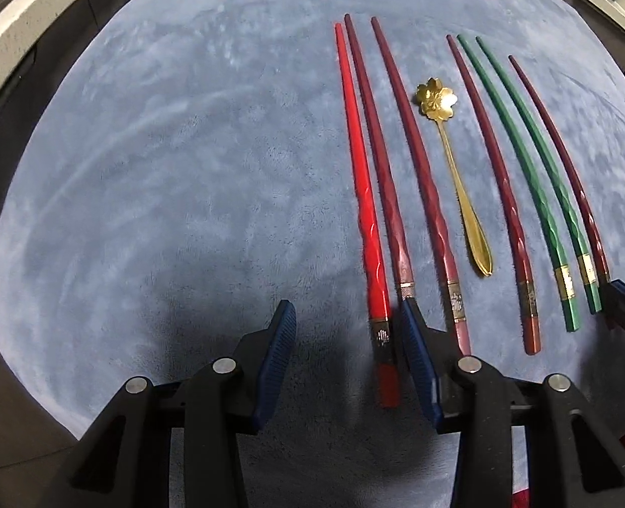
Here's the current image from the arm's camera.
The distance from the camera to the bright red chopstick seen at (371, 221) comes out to 141 mm.
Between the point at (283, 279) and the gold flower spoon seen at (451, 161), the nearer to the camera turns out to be the point at (283, 279).
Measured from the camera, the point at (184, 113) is 153 mm away.
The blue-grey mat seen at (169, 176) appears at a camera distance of 143 mm.
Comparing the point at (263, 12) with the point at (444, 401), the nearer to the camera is the point at (444, 401).
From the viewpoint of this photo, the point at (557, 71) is 199 mm away.
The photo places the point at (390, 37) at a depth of 182 mm.
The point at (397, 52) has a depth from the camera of 177 mm.
